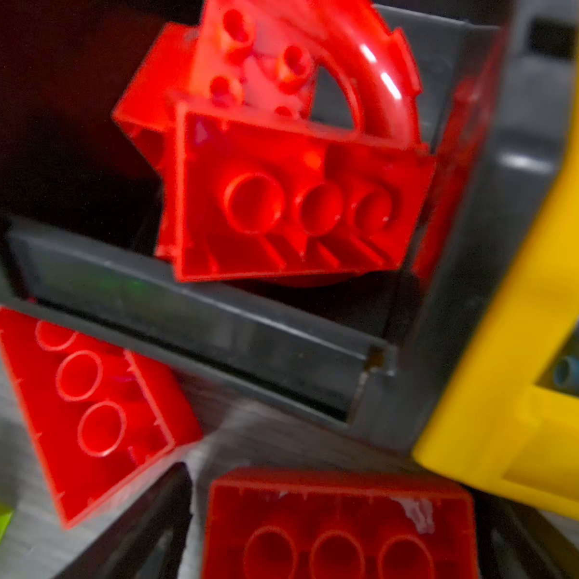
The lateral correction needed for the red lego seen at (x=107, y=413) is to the left.
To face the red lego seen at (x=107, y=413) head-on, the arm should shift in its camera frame up.
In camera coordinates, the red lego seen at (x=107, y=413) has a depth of 9.3 cm.
